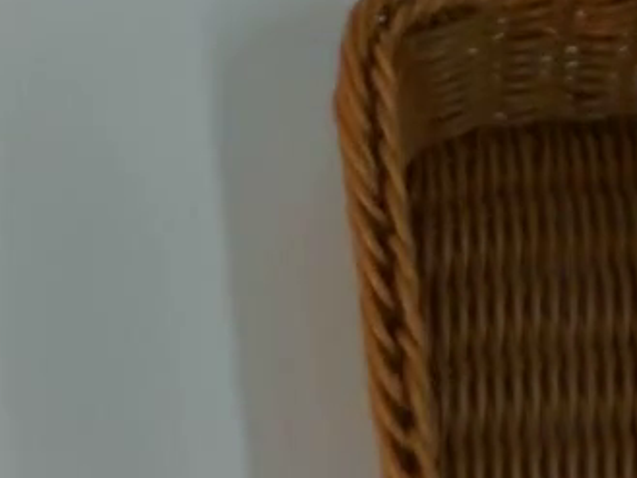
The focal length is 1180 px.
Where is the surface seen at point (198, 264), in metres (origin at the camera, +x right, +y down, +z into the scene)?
(-0.036, 0.007, 0.358)

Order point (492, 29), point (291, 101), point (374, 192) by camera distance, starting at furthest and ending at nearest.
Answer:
point (291, 101)
point (492, 29)
point (374, 192)

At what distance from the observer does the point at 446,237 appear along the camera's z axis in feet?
1.191

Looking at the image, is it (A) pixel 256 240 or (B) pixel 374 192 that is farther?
(A) pixel 256 240

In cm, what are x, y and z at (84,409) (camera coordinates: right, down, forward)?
(-6.8, 4.9, 33.7)

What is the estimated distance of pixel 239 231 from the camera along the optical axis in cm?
36.4

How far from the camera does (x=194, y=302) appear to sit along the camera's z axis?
1.160 ft

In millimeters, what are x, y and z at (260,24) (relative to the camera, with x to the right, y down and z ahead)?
(-19, -68, 387)

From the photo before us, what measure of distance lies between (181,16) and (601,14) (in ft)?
0.416

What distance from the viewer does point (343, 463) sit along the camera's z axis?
1.140 ft

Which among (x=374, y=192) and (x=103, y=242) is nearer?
(x=374, y=192)

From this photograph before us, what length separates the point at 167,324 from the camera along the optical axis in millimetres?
350

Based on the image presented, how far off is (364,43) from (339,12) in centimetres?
8.0

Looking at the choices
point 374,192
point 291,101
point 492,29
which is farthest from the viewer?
point 291,101

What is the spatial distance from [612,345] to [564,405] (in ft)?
0.081

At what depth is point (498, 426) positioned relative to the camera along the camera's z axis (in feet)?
1.144

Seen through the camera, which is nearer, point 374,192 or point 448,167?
point 374,192

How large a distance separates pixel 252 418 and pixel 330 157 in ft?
0.286

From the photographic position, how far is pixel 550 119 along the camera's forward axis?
383 mm

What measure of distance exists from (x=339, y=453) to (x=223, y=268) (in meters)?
0.066

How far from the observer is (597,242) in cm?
37.2

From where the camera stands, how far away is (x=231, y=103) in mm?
376
